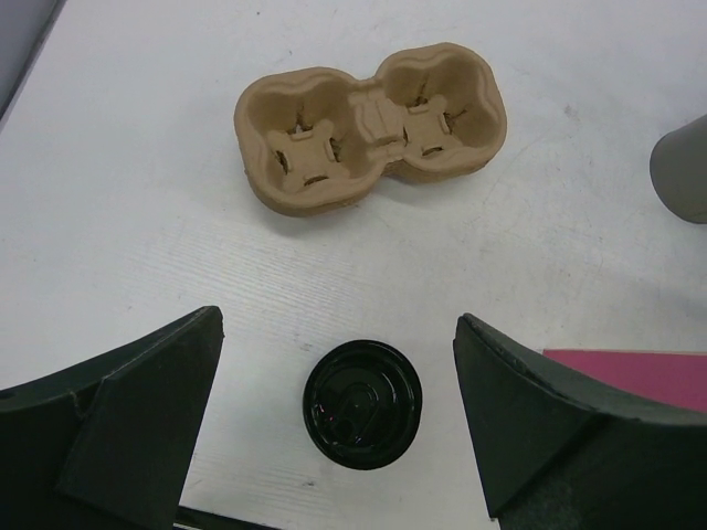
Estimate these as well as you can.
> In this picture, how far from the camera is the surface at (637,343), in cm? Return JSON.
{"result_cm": 41.2}
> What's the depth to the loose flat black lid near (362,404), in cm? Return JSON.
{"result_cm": 33.5}
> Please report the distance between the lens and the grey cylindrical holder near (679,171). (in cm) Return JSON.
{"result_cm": 42.0}
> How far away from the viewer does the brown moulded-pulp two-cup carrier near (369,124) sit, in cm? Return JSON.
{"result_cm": 33.6}
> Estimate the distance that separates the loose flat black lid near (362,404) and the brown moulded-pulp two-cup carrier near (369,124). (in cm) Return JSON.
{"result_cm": 21.7}
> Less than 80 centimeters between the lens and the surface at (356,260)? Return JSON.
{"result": true}
